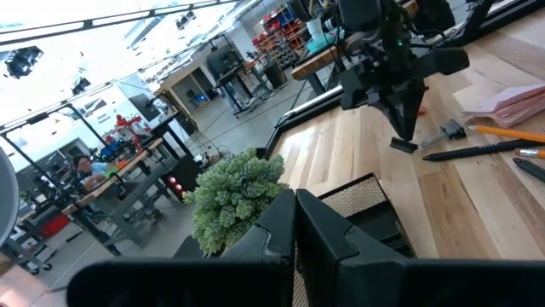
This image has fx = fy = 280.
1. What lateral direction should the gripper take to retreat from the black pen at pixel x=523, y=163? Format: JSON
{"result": "left"}
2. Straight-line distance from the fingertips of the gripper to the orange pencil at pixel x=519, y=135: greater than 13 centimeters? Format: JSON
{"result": true}
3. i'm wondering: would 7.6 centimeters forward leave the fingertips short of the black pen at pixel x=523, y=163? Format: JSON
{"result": true}
